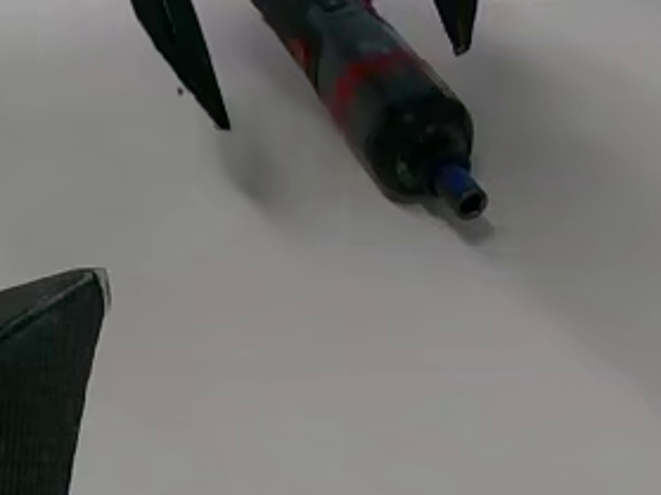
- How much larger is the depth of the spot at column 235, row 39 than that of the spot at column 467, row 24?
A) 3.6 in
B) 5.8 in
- A
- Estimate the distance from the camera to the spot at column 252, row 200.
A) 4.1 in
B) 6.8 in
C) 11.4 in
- C
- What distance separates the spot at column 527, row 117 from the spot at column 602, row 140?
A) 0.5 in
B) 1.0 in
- B
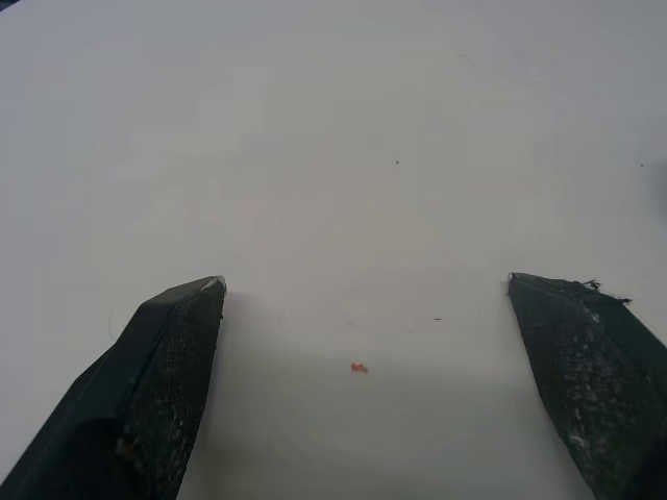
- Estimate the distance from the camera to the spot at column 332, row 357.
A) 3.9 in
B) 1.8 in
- A
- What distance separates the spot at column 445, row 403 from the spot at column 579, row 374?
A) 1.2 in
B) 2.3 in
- A
